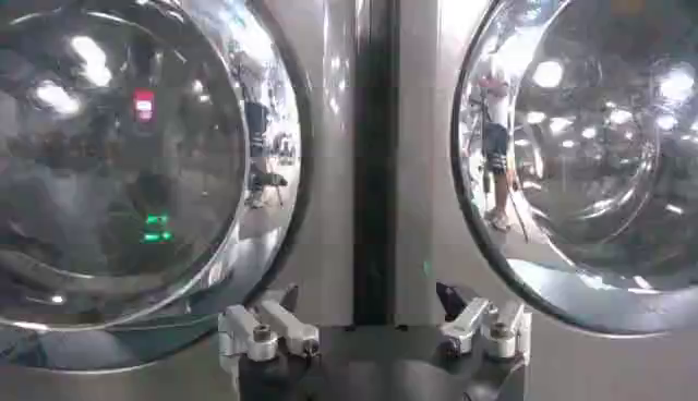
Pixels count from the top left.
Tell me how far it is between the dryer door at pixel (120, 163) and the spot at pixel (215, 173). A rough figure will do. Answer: 13 centimeters
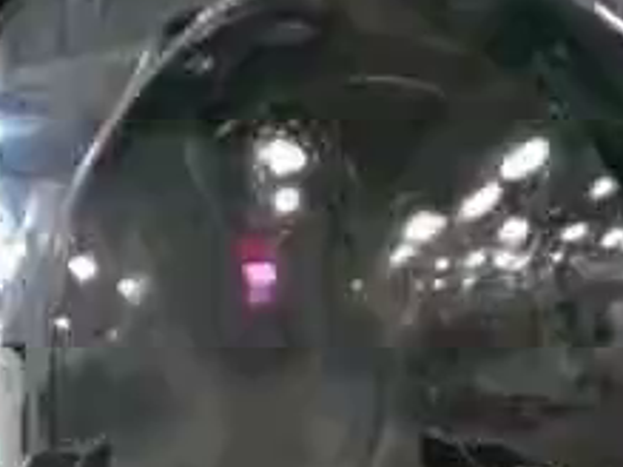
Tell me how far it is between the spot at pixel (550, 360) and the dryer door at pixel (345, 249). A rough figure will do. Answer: 14 centimeters
